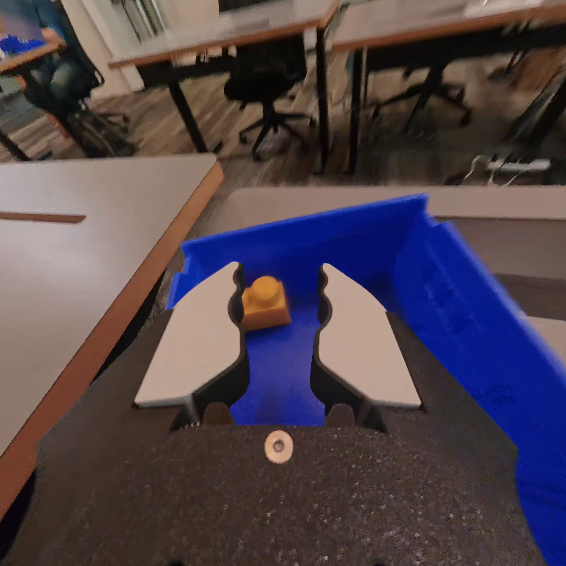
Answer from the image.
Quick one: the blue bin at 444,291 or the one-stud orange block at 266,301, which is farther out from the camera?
I'd go with the one-stud orange block.
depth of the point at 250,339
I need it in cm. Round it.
26 cm or so.
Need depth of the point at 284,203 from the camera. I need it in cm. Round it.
Somewhere near 38 cm.
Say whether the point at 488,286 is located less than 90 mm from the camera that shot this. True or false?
False.
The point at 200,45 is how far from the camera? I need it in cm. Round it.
Depth: 115 cm.
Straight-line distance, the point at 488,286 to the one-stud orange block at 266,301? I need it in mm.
Close to 160 mm.
